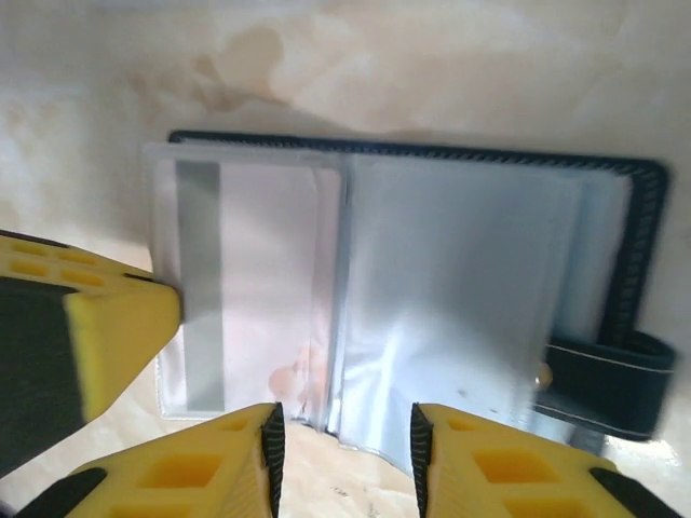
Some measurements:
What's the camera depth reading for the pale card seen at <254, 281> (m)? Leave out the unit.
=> 0.137
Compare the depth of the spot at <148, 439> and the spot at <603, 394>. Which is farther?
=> spot at <148, 439>
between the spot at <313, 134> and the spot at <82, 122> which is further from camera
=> spot at <82, 122>
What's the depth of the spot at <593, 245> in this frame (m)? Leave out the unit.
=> 0.108
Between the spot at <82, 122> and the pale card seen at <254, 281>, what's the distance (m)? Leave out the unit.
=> 0.127
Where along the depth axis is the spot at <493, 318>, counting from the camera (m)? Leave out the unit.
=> 0.115
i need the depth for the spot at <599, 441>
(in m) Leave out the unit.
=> 0.116
